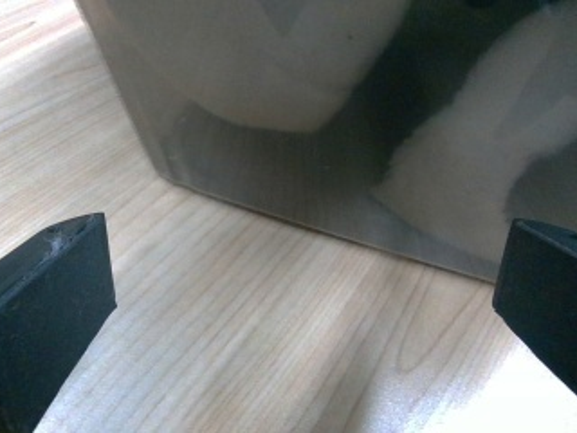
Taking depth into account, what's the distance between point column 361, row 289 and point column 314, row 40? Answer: 9.9 centimeters
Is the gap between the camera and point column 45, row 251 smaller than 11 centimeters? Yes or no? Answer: Yes
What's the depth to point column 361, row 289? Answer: 15.4 centimeters
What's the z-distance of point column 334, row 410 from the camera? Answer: 12.9 centimeters
